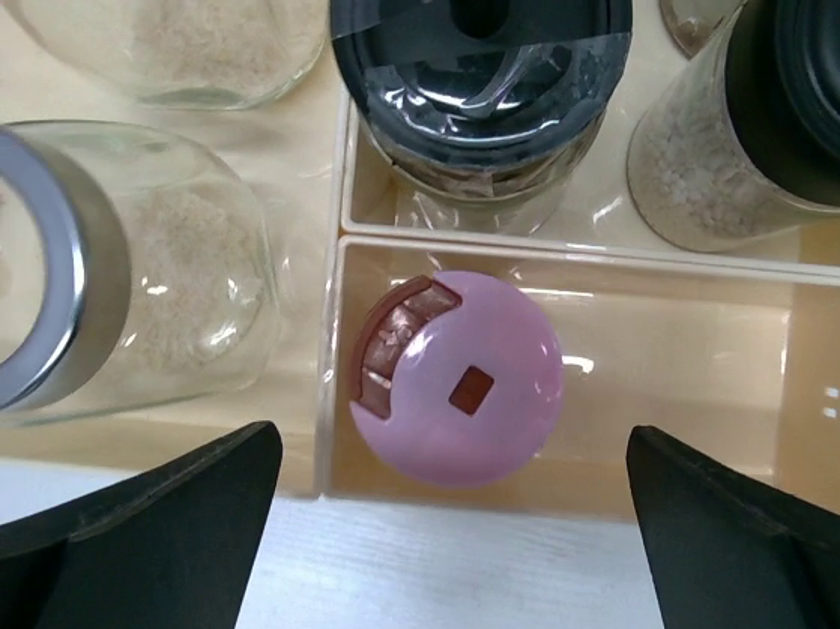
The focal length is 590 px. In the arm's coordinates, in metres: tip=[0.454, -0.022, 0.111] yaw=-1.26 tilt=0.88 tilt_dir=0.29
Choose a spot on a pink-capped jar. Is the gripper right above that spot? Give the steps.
Pink-capped jar: at (459, 398)
Going straight down, the gripper lands at: (452, 436)
Error right in the picture ≈ 0.002 m
Error up in the picture ≈ 0.012 m
Picture right, in the arm's axes = (cos(yaw), sin(yaw)) = (cos(-1.26), sin(-1.26)) = (0.306, -0.952)
Picture up, in the arm's axes = (-sin(yaw), cos(yaw)) = (0.952, 0.306)
Move = error right · picture right + error up · picture up = 0.002 · (0.306, -0.952) + 0.012 · (0.952, 0.306) = (0.012, 0.002) m
New position = tip + move = (0.454, -0.022) + (0.012, 0.002) = (0.466, -0.020) m
Length of the move = √(0.012² + 0.002²) = 0.012 m
Lined up (within 0.02 m)? 0.012 < 0.02, so yes
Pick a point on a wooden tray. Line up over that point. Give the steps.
Wooden tray: at (609, 488)
Going straight down, the gripper lands at: (452, 436)
Error right in the picture ≈ 0.053 m
Error up in the picture ≈ -0.024 m
Picture right, in the arm's axes = (cos(yaw), sin(yaw)) = (cos(-1.26), sin(-1.26)) = (0.306, -0.952)
Picture up, in the arm's axes = (-sin(yaw), cos(yaw)) = (0.952, 0.306)
Move = error right · picture right + error up · picture up = 0.053 · (0.306, -0.952) + (-0.024) · (0.952, 0.306) = (-0.007, -0.058) m
New position = tip + move = (0.454, -0.022) + (-0.007, -0.058) = (0.447, -0.080) m
Length of the move = √((-0.007)² + (-0.058)²) = 0.058 m
Already lined up (within 0.02 m)? 0.058 ≥ 0.02, so no
